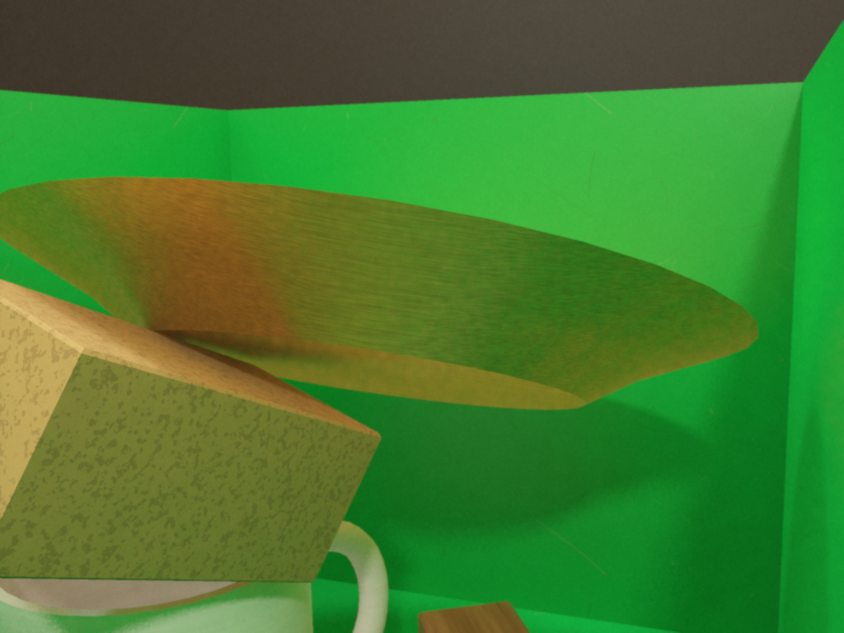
What's the depth of point x=650, y=213 in this frame?
a. 75 centimeters
b. 164 centimeters
c. 35 centimeters
c.
Which one is closer up, point x=557, y=255 or point x=789, y=379?
a. point x=557, y=255
b. point x=789, y=379
a.
Range to the plate at x=372, y=289?
a. 32 centimeters
b. 18 centimeters
b.
If I'm looking through this camera, how far away is point x=776, y=441?
a. 49 centimeters
b. 34 centimeters
b.
What's the z-distance of point x=215, y=321 from the camera?
a. 28 centimeters
b. 20 centimeters
b.
